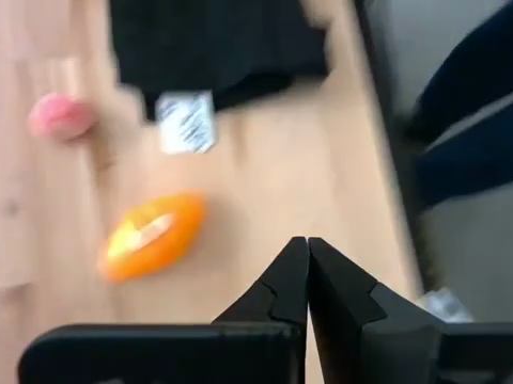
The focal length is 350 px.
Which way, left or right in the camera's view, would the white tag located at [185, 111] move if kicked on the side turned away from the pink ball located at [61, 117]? left
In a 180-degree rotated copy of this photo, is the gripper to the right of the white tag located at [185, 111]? no
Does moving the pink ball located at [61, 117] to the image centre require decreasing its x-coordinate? no
